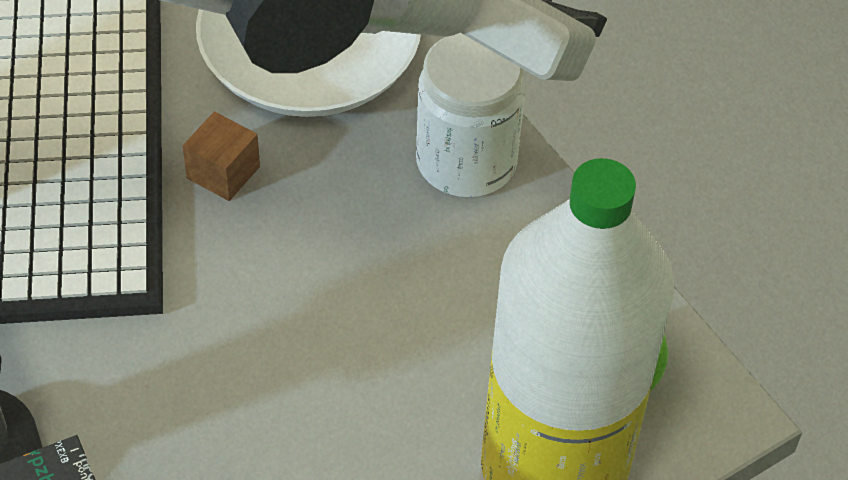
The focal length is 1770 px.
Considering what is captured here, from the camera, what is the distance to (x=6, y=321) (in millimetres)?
1142

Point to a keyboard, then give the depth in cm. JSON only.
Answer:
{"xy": [80, 159], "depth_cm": 120.5}

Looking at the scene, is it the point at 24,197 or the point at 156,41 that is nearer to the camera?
the point at 24,197

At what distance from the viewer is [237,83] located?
1248 mm

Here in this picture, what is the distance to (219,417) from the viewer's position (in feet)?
3.641

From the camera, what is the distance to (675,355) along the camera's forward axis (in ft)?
3.757

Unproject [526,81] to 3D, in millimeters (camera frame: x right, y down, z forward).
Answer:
(136, -211, 2358)

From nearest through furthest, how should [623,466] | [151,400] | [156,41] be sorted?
1. [623,466]
2. [151,400]
3. [156,41]

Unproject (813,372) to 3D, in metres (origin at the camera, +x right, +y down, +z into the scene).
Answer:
(0.462, 0.157, 2.102)

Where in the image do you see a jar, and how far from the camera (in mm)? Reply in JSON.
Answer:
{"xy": [468, 117], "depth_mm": 1147}

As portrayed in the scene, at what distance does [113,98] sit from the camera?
4.061 feet

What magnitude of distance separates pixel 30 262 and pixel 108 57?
180 mm

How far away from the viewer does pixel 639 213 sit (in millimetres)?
2234

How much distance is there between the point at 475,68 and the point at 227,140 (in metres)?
0.177

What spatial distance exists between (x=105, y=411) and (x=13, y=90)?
264 mm

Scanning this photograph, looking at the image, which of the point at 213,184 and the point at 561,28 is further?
the point at 213,184

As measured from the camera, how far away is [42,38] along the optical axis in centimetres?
127.3

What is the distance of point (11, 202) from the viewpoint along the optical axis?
118.3cm

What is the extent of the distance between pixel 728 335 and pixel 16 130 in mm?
1133
